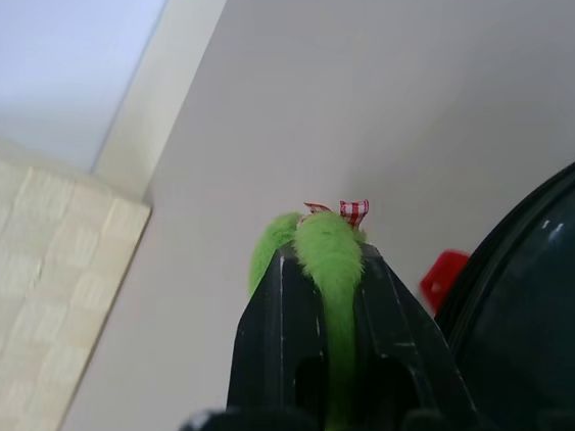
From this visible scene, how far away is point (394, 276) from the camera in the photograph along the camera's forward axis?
0.07 meters

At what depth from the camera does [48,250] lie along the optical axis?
30.0 centimetres

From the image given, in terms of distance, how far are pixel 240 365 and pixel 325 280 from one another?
0.79 inches

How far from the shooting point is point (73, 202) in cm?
30.1

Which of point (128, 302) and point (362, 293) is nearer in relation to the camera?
point (362, 293)

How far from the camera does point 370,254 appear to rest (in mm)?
79

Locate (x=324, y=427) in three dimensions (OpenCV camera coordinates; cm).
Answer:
(0.6, 3.3, 6.3)

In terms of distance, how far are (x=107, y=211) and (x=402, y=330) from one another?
303 mm

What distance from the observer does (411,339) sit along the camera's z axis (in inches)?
2.43

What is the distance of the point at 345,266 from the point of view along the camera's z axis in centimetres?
7.2

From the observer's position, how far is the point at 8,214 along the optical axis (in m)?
0.28

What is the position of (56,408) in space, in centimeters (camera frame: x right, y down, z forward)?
(-19.5, 16.3, 33.7)

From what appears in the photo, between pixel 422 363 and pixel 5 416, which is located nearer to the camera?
pixel 422 363

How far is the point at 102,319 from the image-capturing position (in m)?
0.34

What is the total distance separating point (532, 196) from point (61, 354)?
35.3cm

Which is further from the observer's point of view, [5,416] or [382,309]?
[5,416]

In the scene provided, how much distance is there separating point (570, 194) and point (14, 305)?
34.6 cm

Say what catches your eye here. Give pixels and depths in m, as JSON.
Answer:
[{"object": "small green zipper tag", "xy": [325, 242], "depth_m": 0.078}]
